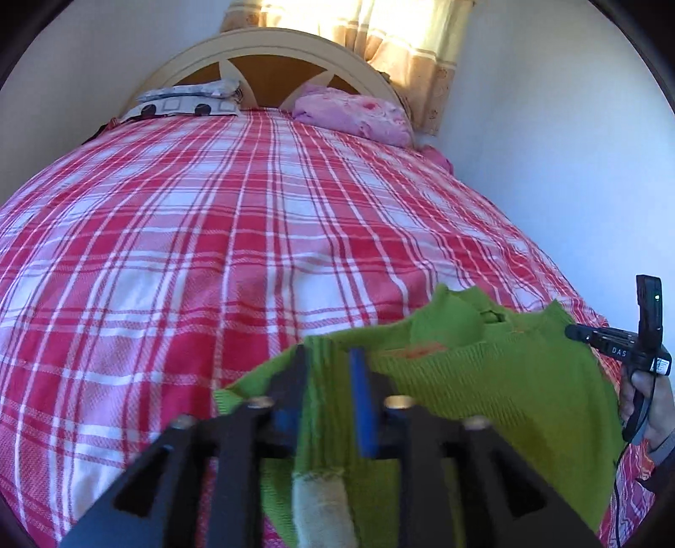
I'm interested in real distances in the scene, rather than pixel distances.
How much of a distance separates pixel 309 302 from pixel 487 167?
2.028 m

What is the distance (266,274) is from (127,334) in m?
0.123

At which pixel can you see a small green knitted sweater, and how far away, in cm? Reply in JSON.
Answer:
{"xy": [485, 380], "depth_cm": 15.4}

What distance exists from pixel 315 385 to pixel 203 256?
0.153 metres

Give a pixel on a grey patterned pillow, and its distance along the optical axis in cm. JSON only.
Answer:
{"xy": [186, 103], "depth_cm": 78.8}

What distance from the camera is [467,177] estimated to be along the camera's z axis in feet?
5.751

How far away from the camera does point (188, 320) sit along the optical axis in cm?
15.9

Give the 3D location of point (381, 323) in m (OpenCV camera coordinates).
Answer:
(0.042, 0.029, 0.205)

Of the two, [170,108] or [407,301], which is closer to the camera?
[407,301]

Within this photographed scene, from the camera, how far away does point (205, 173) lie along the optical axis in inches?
13.86

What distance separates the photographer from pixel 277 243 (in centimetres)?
25.0

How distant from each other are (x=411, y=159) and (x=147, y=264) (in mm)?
980

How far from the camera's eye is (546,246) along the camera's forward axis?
45.10 inches

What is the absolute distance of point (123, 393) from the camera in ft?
0.350

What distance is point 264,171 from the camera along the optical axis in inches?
15.80

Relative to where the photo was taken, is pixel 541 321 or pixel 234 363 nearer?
pixel 234 363

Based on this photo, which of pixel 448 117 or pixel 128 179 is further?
pixel 448 117

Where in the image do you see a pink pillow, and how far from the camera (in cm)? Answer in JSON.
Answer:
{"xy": [359, 114], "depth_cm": 96.3}

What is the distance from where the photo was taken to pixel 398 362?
0.505 feet

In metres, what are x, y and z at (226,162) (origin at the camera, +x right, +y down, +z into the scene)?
(-0.187, -0.227, 0.404)

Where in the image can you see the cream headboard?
(270,47)
